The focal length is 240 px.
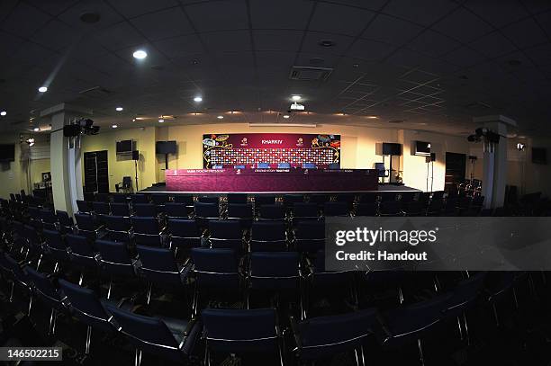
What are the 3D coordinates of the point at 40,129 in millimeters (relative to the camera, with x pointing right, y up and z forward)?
(-10824, 2442, 11031)

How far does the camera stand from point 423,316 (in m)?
1.77

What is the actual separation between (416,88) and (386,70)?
1.52m

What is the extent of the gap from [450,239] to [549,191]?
1289cm

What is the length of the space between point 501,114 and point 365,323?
8.94 metres

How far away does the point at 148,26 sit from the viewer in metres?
2.98

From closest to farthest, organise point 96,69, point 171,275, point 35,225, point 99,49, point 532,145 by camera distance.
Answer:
point 171,275 → point 99,49 → point 96,69 → point 35,225 → point 532,145

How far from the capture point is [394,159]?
43.4 ft

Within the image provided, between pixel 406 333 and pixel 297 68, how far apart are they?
415cm

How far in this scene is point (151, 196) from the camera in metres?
6.97

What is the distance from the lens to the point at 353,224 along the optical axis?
12.1 ft

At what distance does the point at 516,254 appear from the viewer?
331 centimetres

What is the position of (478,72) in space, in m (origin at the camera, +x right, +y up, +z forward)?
(3.56, 1.94, 4.21)

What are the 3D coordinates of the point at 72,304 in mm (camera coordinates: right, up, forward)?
(-1747, -1046, 2064)

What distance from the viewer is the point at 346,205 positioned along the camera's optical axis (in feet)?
15.8

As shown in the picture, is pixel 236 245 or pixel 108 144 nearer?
pixel 236 245

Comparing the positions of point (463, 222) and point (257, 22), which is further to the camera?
point (463, 222)

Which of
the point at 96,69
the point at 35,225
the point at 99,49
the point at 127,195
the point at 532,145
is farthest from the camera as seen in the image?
the point at 532,145

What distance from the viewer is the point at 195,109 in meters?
7.84

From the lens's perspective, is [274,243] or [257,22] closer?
[257,22]

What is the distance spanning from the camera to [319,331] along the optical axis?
1.54 metres

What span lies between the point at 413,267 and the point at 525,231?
272cm

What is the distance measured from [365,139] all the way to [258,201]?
9.12 m
